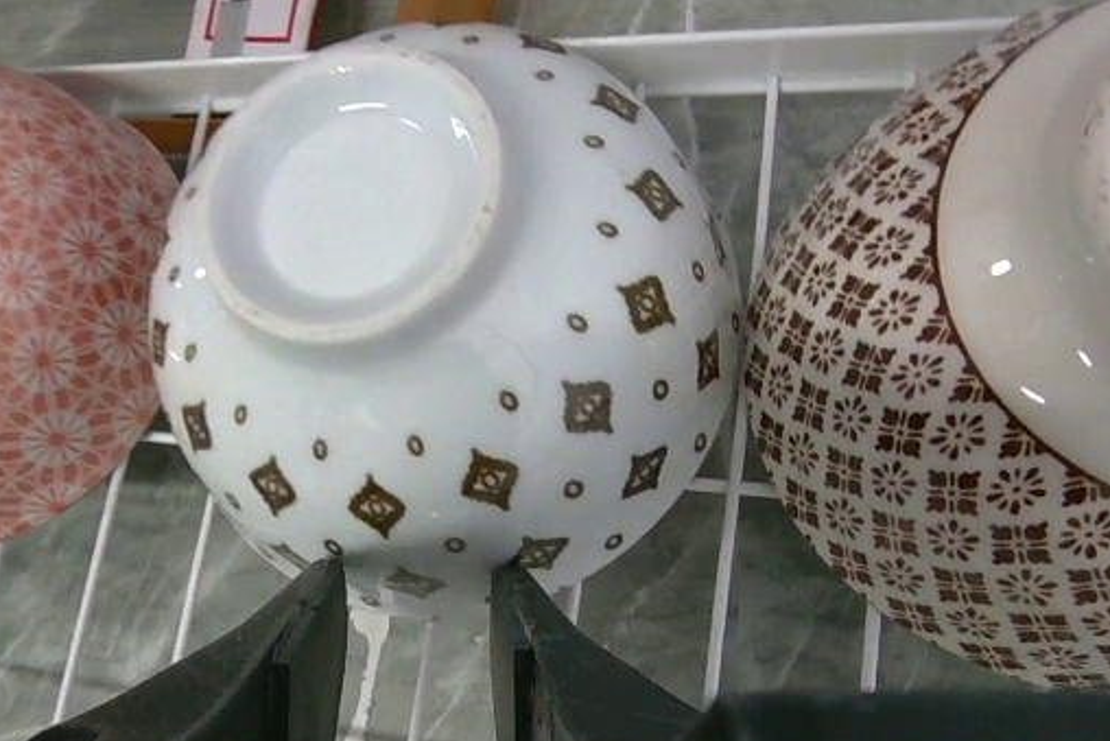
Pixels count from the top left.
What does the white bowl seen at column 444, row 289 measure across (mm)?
Roughly 95 mm.
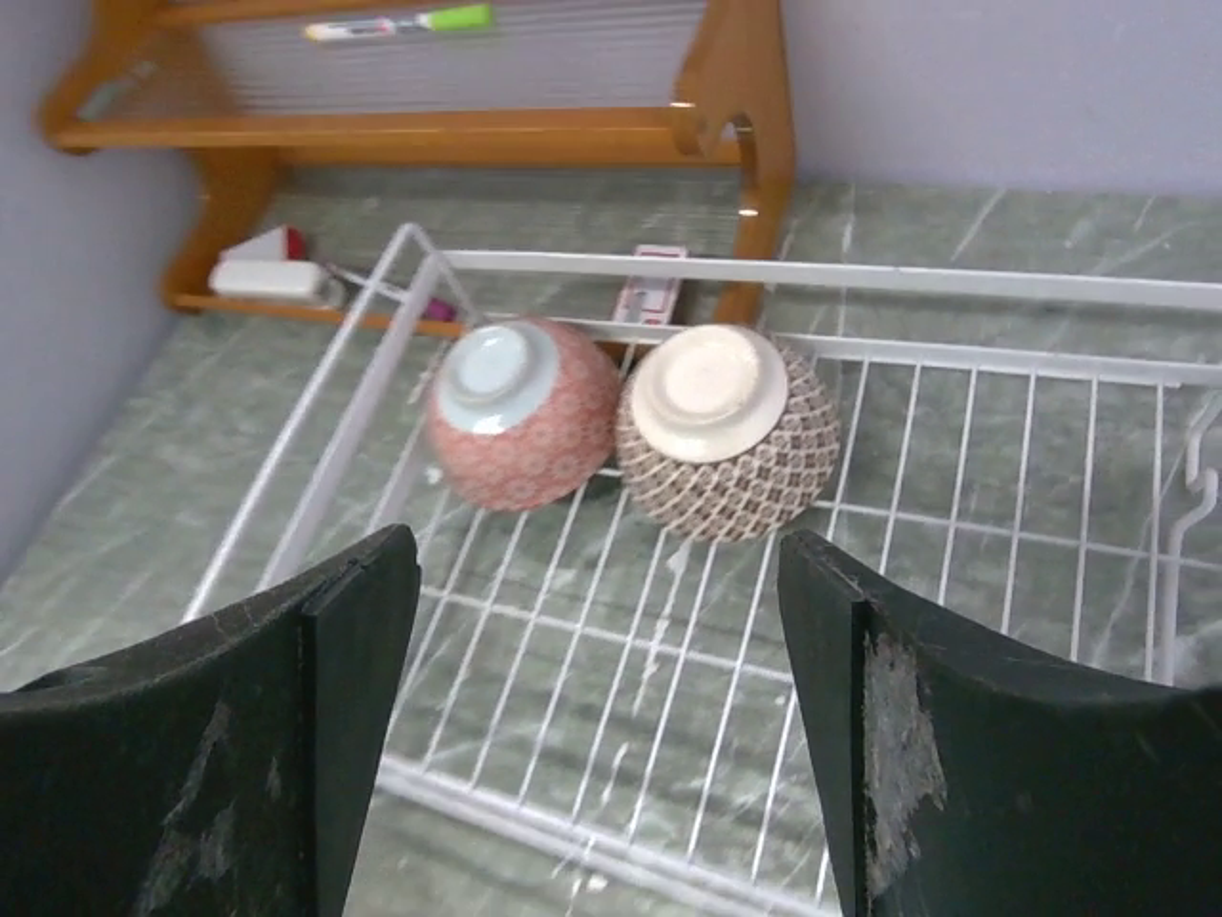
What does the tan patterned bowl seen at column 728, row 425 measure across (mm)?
Roughly 107 mm.
